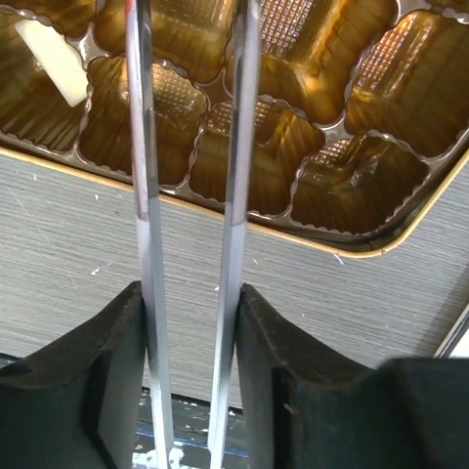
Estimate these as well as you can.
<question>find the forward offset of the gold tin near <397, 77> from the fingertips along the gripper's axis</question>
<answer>7.1 centimetres</answer>
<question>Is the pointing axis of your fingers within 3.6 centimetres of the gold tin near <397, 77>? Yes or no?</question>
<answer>No</answer>
